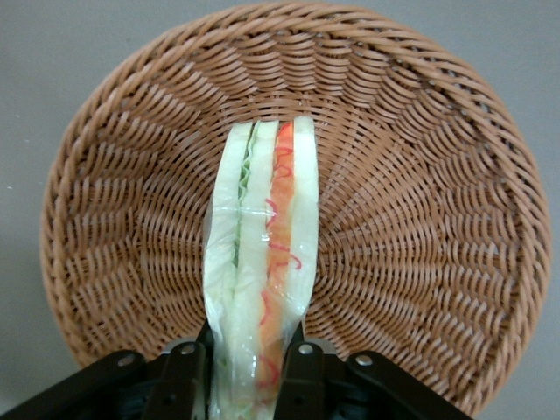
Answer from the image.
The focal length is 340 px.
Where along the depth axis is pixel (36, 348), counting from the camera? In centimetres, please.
27.7

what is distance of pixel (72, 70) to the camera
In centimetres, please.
23.1

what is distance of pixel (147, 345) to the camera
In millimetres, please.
242

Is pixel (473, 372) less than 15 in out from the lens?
Yes.

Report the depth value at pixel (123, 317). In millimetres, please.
236

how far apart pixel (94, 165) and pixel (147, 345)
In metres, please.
0.131

